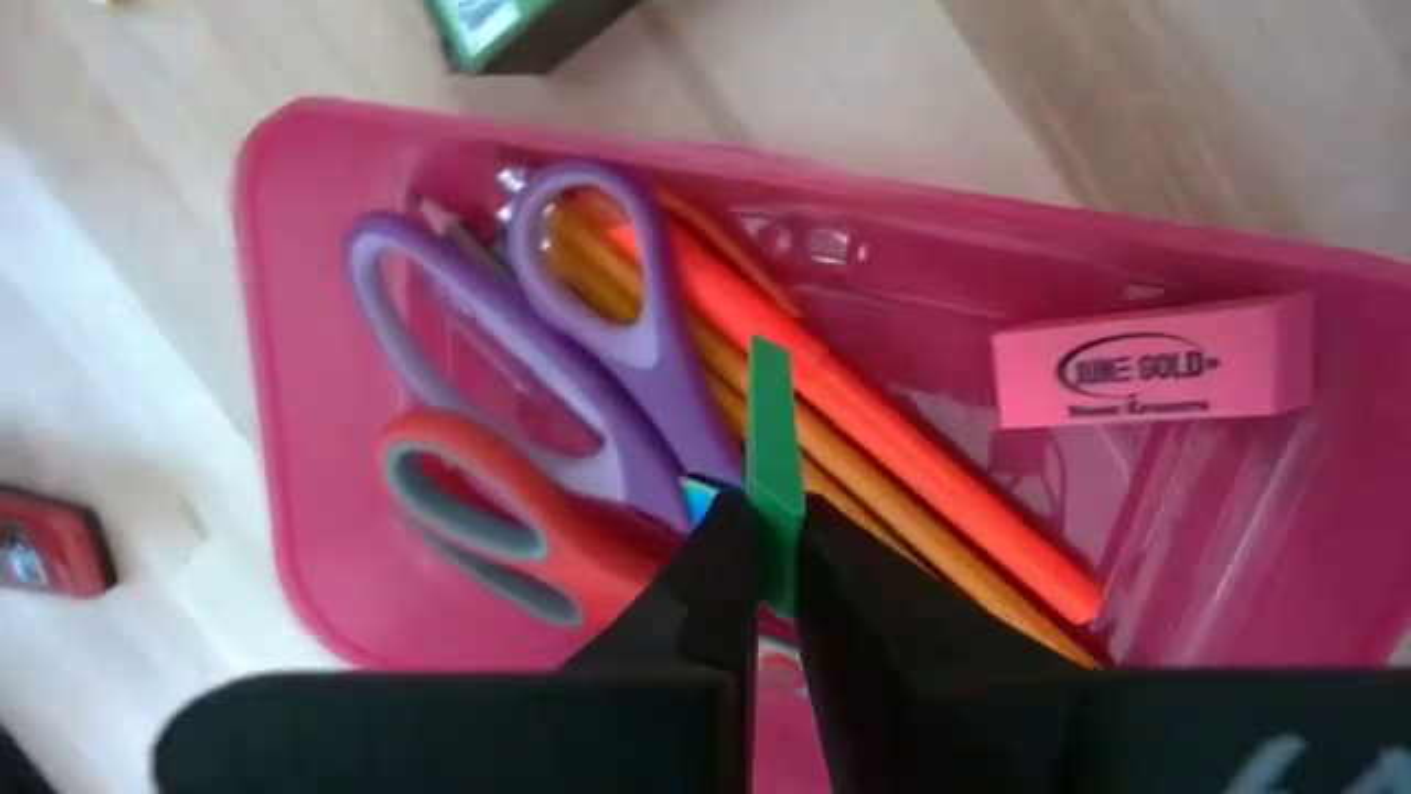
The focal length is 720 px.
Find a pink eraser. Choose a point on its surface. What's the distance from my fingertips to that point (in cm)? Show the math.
Where the fingertips would meet: at (777, 529), depth ≈ 11.0 cm
Pink eraser: at (1213, 360), depth ≈ 12.2 cm
Ahead = object depth − fingertip depth = 12.2 − 11.0 = 1.2 cm
Right of the fingertips ≈ 7.7 cm
Down from the fingertips ≈ -2.7 cm
Total distance = √(ahead² + right² + down²) = √(1.2² + 7.7² + (-2.7)²) = 8.2 cm
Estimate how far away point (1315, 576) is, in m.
0.13
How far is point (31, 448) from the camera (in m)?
0.28
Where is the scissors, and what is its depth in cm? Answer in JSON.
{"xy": [556, 561], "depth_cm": 16.5}
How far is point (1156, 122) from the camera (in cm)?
12.3
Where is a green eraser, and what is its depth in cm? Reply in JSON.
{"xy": [777, 495], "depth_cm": 9.7}
